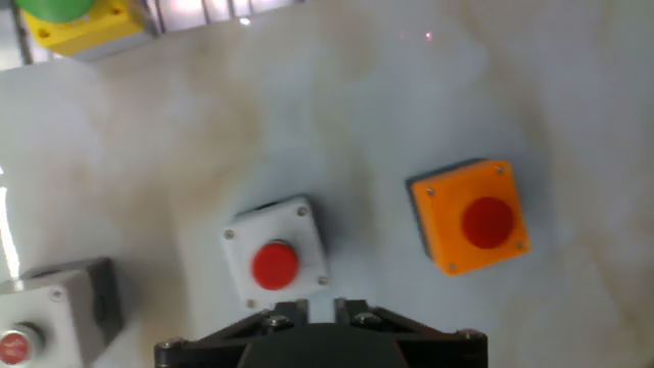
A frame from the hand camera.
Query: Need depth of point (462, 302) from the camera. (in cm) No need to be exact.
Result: 44 cm
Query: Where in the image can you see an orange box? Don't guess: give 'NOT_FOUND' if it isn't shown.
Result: (470, 217)
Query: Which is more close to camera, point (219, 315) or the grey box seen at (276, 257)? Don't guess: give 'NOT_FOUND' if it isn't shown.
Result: the grey box seen at (276, 257)
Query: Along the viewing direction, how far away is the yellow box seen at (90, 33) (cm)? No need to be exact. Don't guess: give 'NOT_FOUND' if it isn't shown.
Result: 34 cm
